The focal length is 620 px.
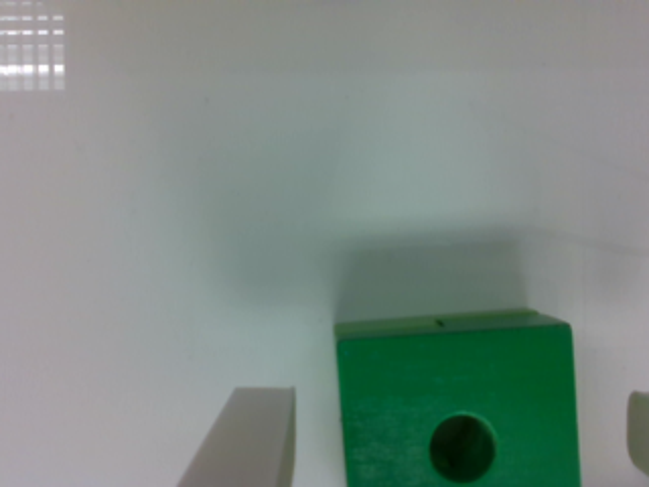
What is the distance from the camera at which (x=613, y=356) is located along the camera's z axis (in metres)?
0.187

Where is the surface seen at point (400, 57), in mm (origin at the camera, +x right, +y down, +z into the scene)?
(22, -54, 182)

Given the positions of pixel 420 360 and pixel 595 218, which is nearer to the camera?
pixel 420 360

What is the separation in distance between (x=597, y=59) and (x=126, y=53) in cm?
13.6

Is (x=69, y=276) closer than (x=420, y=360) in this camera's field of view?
No

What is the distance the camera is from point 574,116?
18.3 centimetres

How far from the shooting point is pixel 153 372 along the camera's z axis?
0.184m

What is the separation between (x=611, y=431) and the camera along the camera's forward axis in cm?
18.8

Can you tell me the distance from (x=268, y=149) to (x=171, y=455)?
9.5 cm

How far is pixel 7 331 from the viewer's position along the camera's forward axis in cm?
18.3

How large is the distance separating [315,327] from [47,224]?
0.083 m

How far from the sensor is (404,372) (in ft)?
0.519

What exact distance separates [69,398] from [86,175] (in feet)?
0.215

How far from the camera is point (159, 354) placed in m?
0.184

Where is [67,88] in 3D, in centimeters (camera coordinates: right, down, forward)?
(-7.4, -4.4, 18.0)

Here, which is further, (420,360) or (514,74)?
(514,74)

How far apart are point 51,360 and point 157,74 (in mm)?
89

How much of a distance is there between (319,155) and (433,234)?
1.61 inches

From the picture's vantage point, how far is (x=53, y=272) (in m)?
0.182

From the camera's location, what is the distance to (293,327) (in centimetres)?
18.5

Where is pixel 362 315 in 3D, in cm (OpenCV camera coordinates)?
(1.1, 2.2, 18.5)
